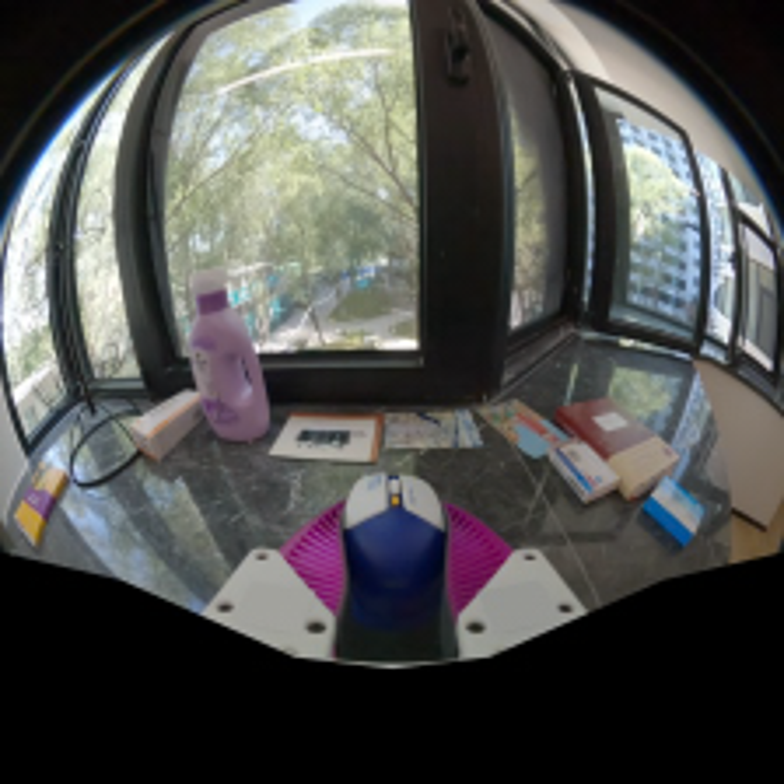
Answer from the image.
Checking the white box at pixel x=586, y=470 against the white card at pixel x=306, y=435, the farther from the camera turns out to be the white card.
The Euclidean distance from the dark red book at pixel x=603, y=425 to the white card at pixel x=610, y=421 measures 1.0 in.
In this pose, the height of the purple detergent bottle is 10.2 in.
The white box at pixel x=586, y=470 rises 0.9 in from the work surface.
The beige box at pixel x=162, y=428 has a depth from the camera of 15.8 in.
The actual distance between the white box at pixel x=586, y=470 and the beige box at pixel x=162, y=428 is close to 25.6 in.
